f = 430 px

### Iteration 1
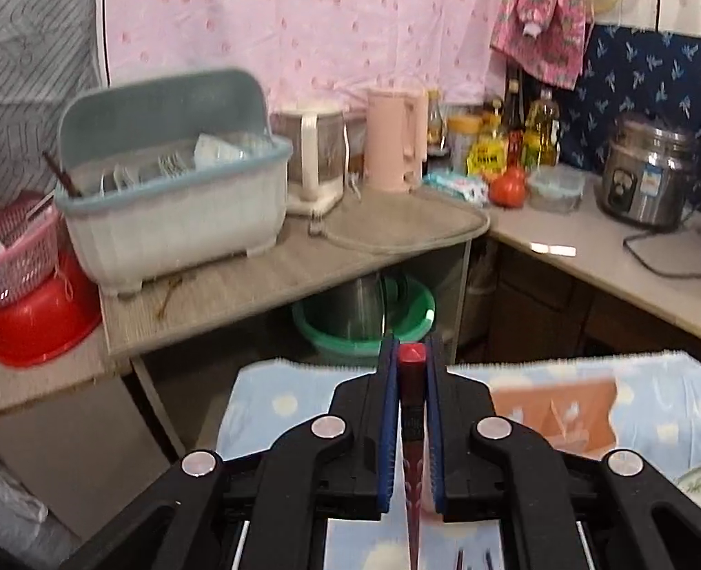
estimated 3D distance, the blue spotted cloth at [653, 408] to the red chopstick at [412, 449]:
514mm.
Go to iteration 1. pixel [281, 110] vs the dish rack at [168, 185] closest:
The dish rack at [168, 185].

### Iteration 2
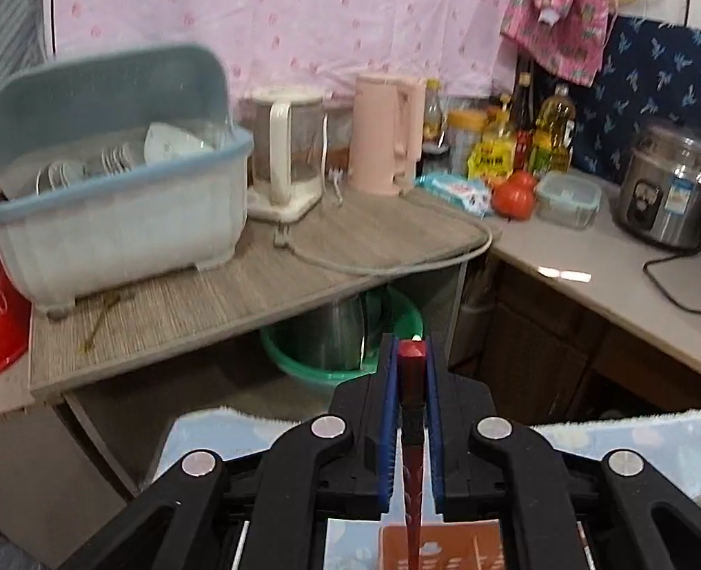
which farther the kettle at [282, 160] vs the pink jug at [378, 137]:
The pink jug.
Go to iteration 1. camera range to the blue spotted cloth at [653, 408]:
445mm.

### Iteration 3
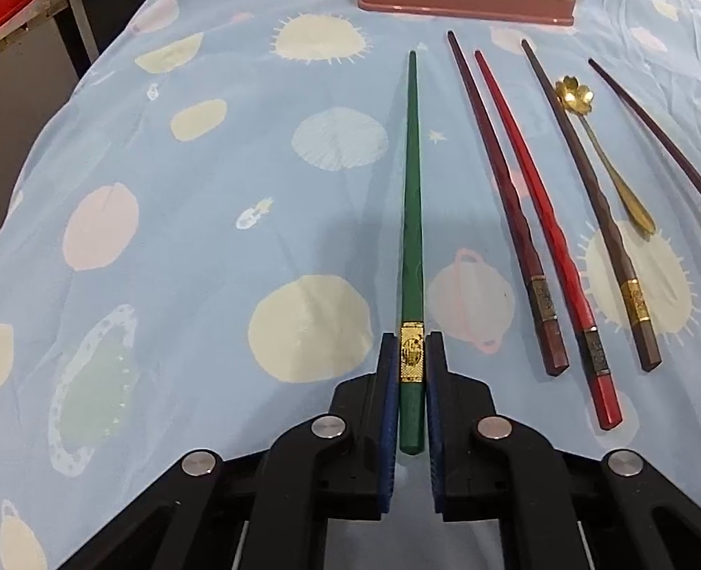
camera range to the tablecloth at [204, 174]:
194mm.
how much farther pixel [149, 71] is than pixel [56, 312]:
80mm.

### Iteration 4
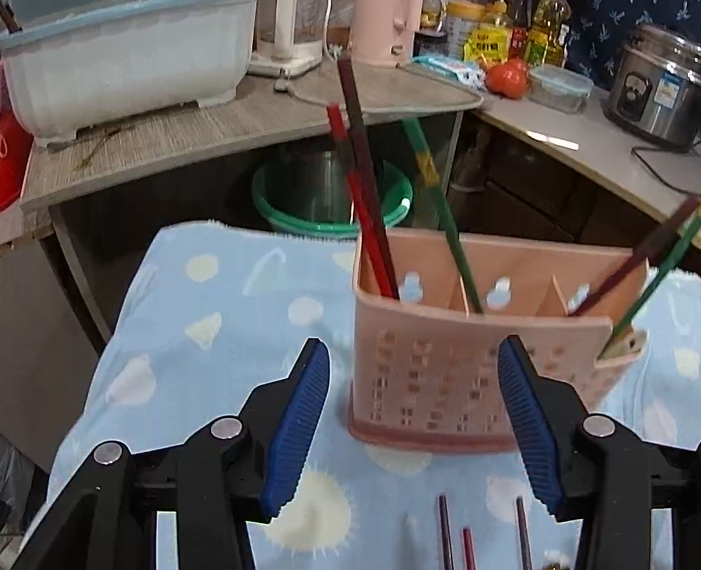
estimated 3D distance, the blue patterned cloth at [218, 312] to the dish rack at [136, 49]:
380mm.
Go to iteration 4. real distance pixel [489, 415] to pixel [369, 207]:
155mm.

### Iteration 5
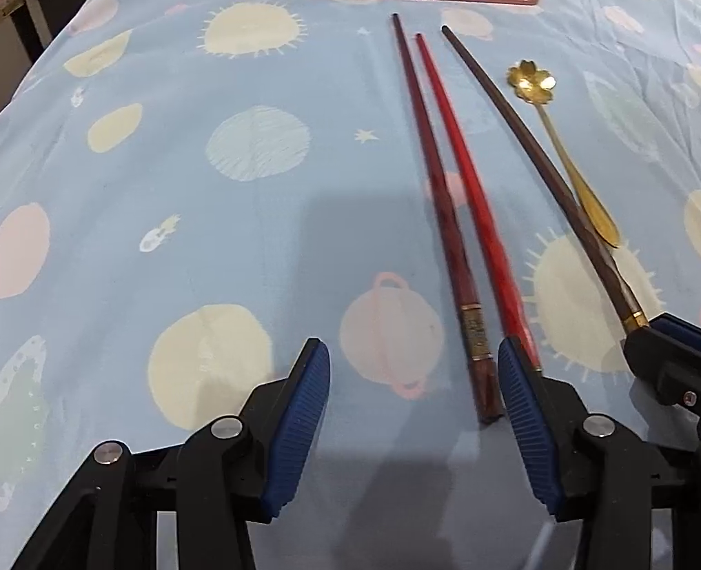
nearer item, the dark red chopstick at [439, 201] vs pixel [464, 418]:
Pixel [464, 418].
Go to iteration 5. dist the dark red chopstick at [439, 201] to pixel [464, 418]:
85mm.
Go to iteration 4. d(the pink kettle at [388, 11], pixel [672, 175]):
672mm.

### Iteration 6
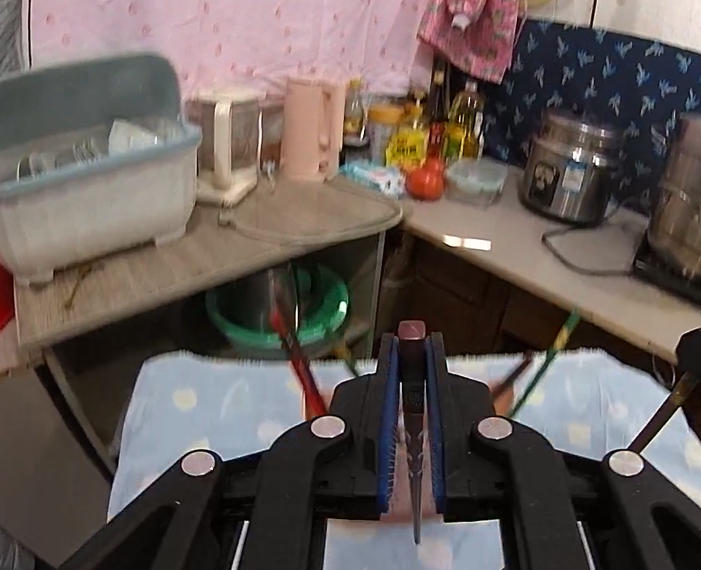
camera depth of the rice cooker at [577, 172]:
879mm.
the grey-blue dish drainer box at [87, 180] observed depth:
529mm.
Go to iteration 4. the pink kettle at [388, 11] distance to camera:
740mm.
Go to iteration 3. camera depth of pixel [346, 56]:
241mm.
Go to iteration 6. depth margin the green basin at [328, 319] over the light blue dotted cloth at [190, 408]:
467mm.
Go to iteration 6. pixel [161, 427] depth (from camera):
456mm.
